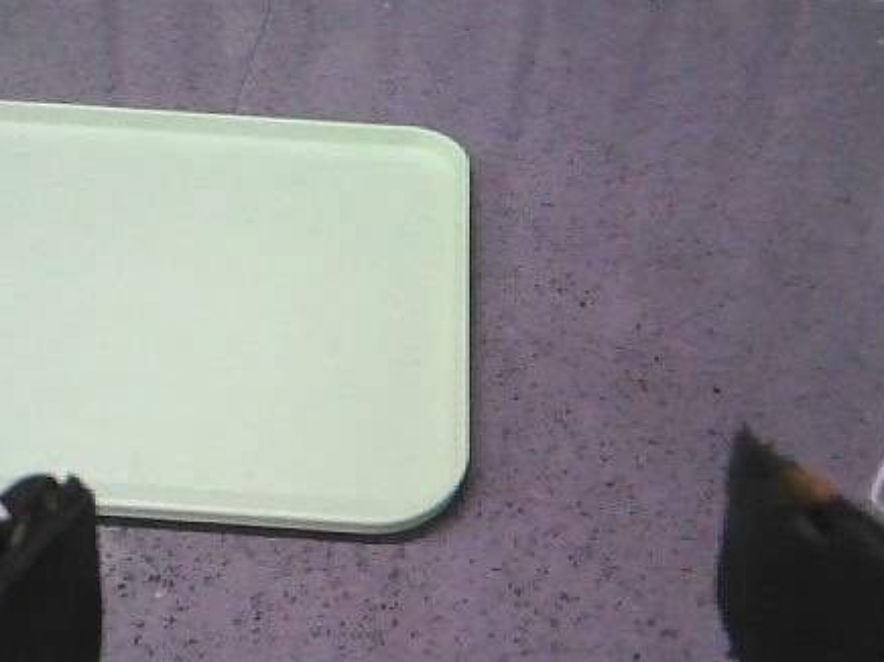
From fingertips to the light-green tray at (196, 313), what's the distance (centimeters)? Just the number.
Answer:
32.7
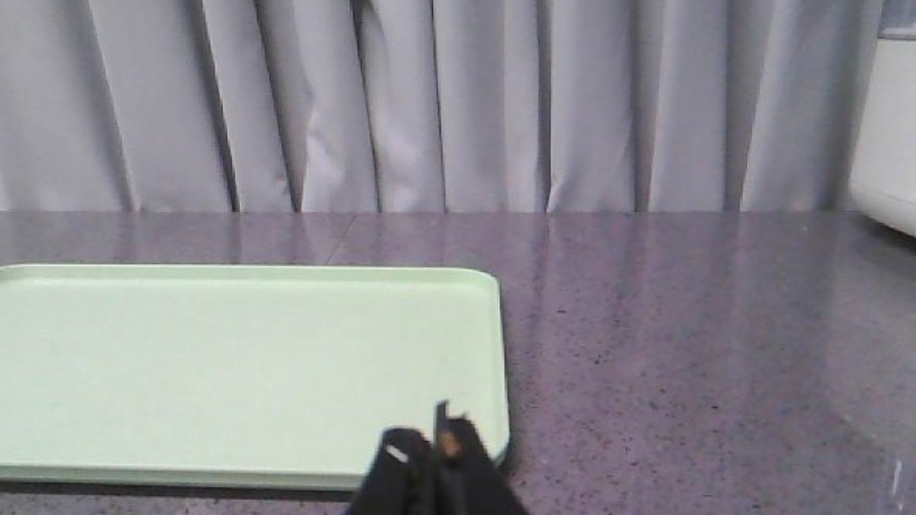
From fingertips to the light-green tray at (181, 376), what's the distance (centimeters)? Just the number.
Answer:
31.9
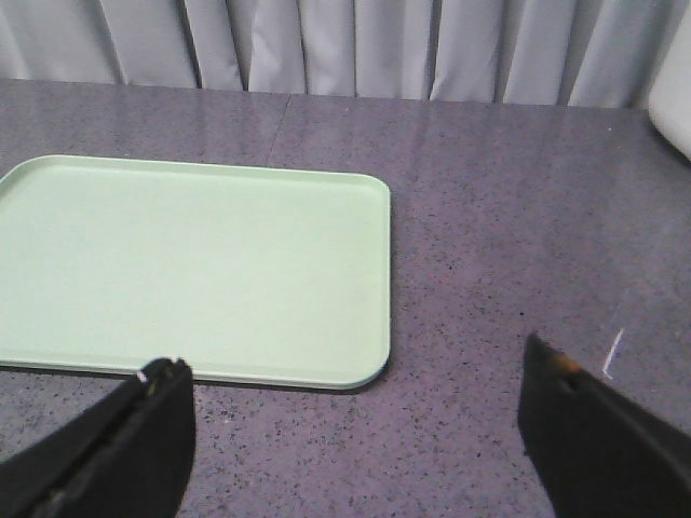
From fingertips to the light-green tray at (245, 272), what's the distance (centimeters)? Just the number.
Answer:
32.8
